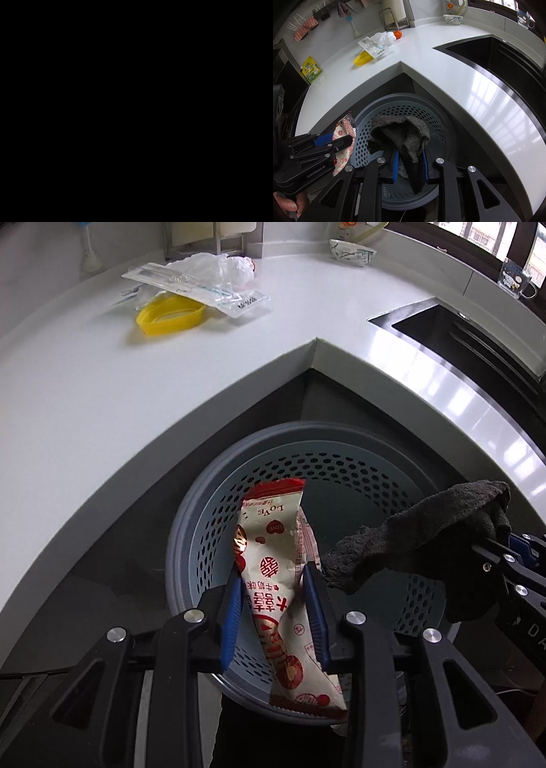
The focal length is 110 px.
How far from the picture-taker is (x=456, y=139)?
0.576ft

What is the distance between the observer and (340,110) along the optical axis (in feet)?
0.744

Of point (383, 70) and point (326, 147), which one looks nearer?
point (326, 147)

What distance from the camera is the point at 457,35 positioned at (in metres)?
0.274

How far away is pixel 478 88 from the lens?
0.138 m

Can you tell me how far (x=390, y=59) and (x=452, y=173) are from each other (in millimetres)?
275

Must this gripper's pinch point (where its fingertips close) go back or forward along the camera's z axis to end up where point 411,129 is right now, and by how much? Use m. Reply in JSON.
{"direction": "back", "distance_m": 0.022}

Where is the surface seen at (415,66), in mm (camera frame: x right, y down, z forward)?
(11, -104, 200)

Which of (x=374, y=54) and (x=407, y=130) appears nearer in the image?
(x=407, y=130)

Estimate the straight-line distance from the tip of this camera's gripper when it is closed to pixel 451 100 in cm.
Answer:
8.5

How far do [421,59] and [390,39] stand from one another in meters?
0.179

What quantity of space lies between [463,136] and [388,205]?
0.632ft

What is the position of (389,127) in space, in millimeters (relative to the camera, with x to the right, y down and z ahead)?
(-24, 12, 116)

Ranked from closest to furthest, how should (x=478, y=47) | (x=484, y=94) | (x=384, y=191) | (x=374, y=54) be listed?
(x=484, y=94) < (x=384, y=191) < (x=374, y=54) < (x=478, y=47)

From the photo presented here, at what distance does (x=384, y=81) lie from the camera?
0.808ft

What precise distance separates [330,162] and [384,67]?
8.84 inches

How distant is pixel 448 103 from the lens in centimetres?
15.7

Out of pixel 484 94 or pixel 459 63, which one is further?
pixel 459 63

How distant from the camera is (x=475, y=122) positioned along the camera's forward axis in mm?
117

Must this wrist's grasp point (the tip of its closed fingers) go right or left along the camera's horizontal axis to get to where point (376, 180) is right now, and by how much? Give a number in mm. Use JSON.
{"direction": "left", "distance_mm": 23}

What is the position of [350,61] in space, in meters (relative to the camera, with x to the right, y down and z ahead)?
(-0.251, -0.231, 0.344)

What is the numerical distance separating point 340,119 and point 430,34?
16.96 inches

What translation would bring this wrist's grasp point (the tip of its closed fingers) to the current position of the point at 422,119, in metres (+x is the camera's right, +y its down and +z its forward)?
(0.034, -0.029, 0.176)

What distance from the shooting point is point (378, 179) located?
2.29 inches

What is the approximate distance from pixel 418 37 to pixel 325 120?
40.5cm

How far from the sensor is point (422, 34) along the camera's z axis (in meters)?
0.321

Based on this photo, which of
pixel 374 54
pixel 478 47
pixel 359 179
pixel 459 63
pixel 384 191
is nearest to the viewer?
pixel 359 179
